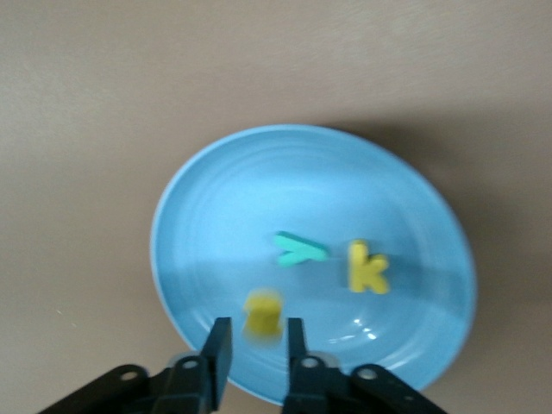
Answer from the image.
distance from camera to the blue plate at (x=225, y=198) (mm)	214
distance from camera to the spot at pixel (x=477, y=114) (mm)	169
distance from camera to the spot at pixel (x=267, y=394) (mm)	239
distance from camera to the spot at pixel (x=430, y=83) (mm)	170
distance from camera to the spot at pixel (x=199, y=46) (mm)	195
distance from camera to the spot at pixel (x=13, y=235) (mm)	294
